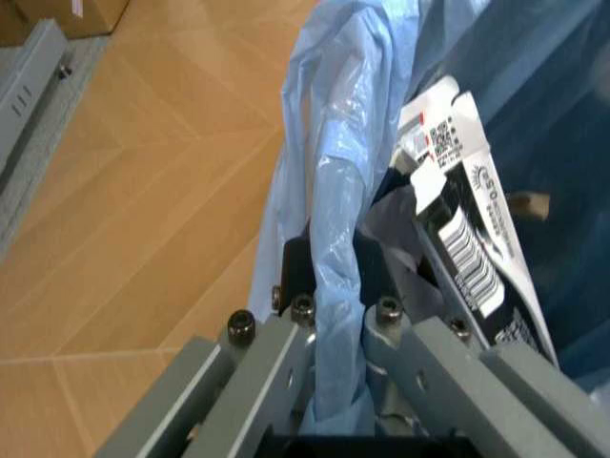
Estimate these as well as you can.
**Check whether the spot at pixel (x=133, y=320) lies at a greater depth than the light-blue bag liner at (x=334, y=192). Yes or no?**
Yes.

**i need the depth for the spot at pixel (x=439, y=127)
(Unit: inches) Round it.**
6 inches.

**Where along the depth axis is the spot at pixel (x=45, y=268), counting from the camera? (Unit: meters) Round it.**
0.65 meters.

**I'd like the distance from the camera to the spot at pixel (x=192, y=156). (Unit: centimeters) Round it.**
75 centimeters.

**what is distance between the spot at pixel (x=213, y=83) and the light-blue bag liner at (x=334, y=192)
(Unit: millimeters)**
857 millimeters.

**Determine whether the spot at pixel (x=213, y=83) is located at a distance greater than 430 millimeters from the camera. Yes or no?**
Yes.

